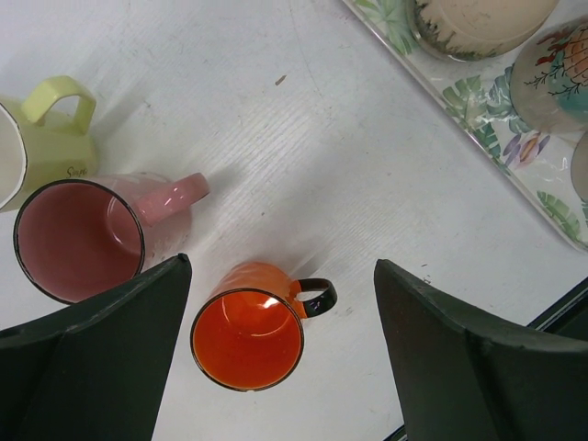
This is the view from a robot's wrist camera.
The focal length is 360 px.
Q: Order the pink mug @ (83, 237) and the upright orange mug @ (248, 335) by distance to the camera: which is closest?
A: The pink mug.
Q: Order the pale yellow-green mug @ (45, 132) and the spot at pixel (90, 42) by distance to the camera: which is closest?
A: The pale yellow-green mug @ (45, 132).
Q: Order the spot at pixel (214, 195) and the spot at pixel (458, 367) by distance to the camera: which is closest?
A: The spot at pixel (458, 367).
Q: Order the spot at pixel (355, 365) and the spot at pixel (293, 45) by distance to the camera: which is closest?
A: The spot at pixel (293, 45).
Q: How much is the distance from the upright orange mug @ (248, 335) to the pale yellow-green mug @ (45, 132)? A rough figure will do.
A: 246 mm.
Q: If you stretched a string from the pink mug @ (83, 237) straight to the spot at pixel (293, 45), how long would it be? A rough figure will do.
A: 240 mm.
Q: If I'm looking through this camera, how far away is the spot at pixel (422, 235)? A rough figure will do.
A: 350 mm.
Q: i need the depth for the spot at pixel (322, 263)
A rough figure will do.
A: 356 mm.
